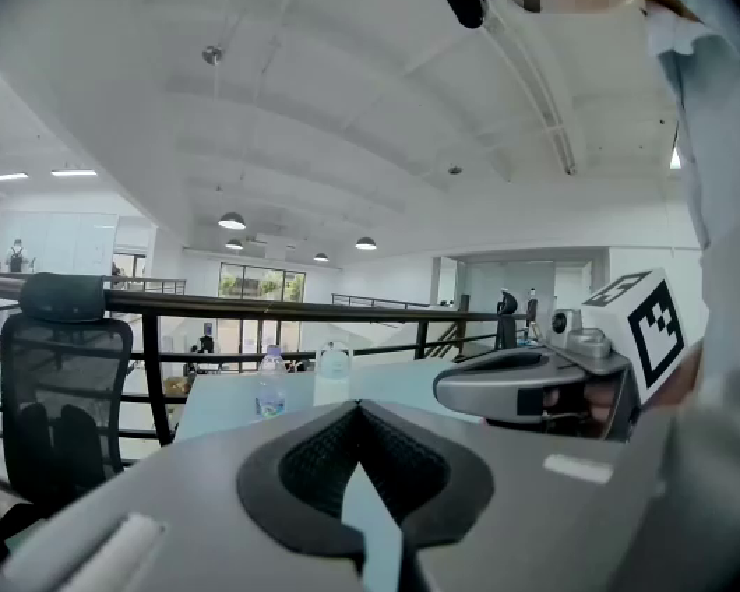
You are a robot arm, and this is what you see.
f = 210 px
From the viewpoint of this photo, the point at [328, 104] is 2.38 m away.
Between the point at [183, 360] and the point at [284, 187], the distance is 4.86 m.
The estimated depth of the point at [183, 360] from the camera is 0.61 m.
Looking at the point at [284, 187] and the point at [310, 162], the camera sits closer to the point at [310, 162].
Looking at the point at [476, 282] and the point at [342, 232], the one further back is the point at [342, 232].
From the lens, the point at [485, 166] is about 3.47 m away.
